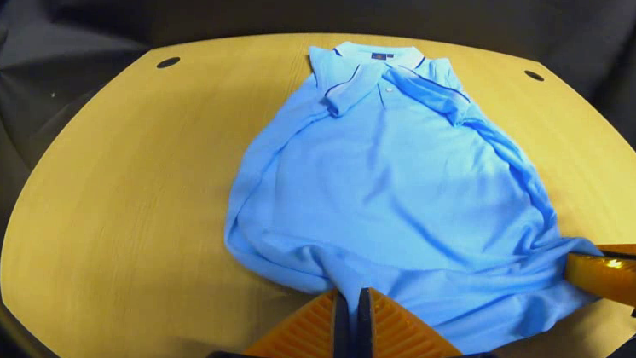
Q: Is it the spot at pixel (167, 28) or the spot at pixel (249, 255) that's farther from the camera?
A: The spot at pixel (167, 28).
Q: Can you tell how far the spot at pixel (287, 135) is from the camera?
A: 27.8 cm.
Q: Nearer to camera: the spot at pixel (517, 67), or the spot at pixel (150, 103)?
A: The spot at pixel (150, 103).
Q: So which is further, the spot at pixel (372, 237) or the spot at pixel (333, 4)?
A: The spot at pixel (333, 4).
Q: Tell me how far it is between the spot at pixel (287, 135) and the spot at pixel (150, 103).
A: 26.3 cm.
Q: how far away is the spot at pixel (372, 237) from the spot at pixel (517, 67)
A: 60.6 cm.
